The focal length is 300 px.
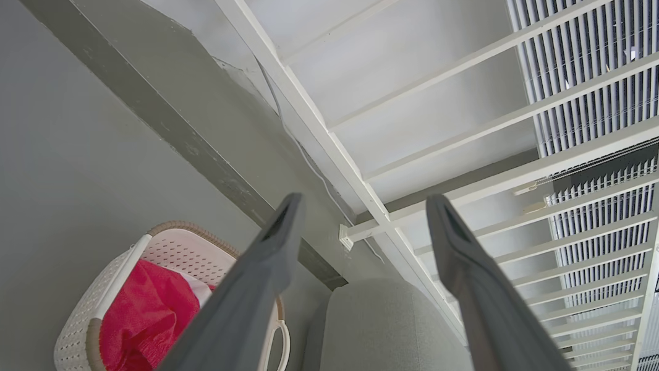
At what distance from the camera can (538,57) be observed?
648 mm

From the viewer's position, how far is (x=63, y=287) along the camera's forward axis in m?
0.423

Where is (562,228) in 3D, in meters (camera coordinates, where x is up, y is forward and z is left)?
(-0.157, 1.019, -0.853)

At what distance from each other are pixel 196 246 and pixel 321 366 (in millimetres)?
393

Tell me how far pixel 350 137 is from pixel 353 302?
1.855 feet

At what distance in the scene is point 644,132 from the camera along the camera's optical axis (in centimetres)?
66.9

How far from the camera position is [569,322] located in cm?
128.8

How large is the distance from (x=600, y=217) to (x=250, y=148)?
1190 millimetres

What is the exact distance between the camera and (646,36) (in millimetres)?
581

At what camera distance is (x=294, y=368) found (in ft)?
2.352

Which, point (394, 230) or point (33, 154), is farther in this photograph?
point (394, 230)

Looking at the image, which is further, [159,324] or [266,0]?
[266,0]

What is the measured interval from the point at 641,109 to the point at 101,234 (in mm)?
1208

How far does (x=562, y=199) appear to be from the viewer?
94.3cm

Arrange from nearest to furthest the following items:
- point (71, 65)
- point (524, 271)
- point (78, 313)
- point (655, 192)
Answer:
point (78, 313) < point (71, 65) < point (655, 192) < point (524, 271)

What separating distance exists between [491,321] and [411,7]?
91.3 cm

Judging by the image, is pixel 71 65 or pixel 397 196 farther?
pixel 397 196

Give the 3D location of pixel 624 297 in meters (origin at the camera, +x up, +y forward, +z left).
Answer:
(-0.470, 1.116, -1.231)

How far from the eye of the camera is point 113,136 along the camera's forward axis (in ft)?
1.878

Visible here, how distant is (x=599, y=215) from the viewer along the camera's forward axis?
95.7 centimetres

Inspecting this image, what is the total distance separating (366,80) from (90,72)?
677 mm

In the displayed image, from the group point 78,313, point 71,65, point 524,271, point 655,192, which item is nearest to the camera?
point 78,313

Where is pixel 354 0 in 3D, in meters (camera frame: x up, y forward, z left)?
(0.488, 0.785, -0.067)
